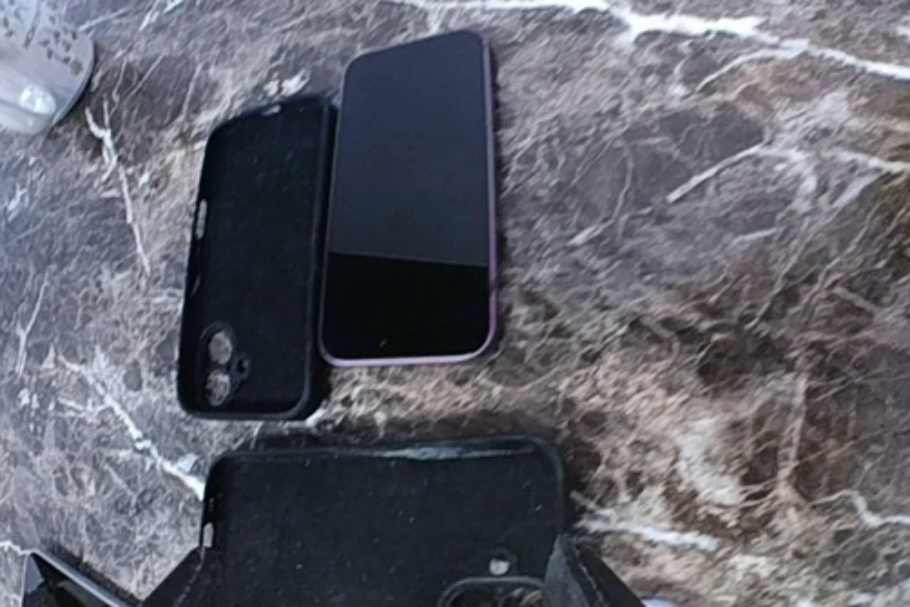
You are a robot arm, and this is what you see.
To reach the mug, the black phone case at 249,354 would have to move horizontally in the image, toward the left.
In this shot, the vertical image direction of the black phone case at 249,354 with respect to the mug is down.
